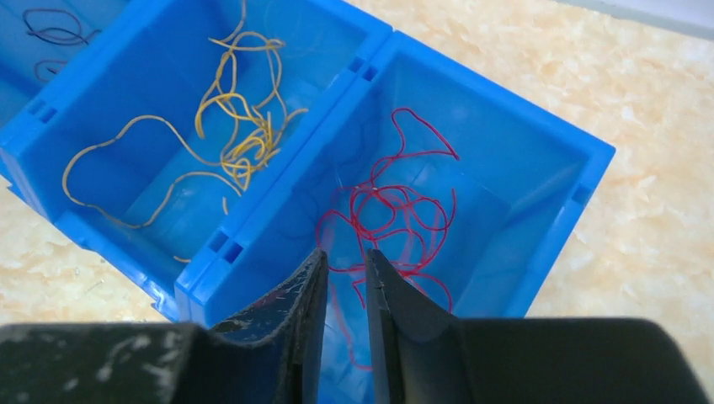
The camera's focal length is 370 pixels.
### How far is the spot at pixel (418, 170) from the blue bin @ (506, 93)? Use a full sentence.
The segment joining the spot at pixel (418, 170) and the blue bin @ (506, 93) has a length of 11.4 cm.

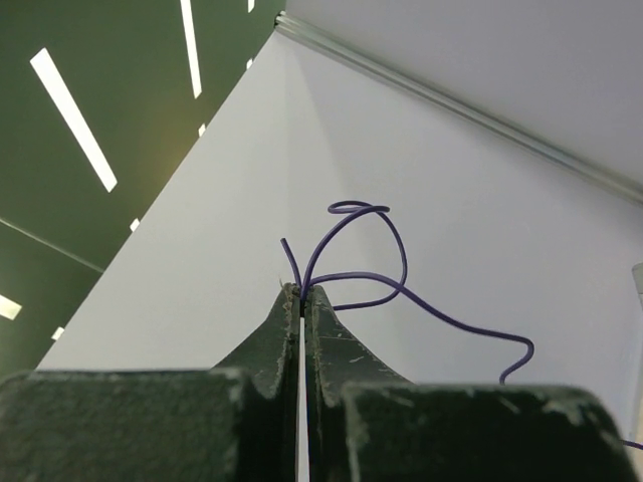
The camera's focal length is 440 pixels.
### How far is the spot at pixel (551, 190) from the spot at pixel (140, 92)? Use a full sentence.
The segment joining the spot at pixel (551, 190) and the spot at pixel (140, 92) has a length of 174.3 cm.

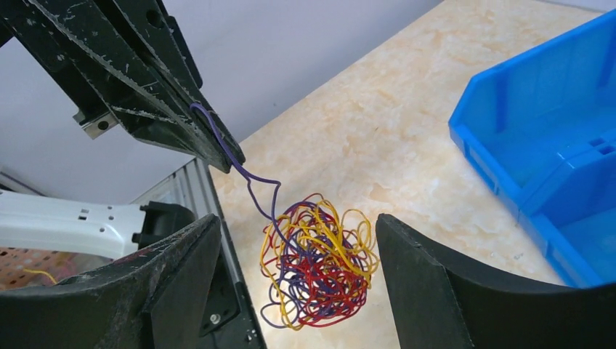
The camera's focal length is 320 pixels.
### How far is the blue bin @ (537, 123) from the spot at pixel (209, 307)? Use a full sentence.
The segment joining the blue bin @ (537, 123) and the spot at pixel (209, 307) has a length of 53.1 cm.

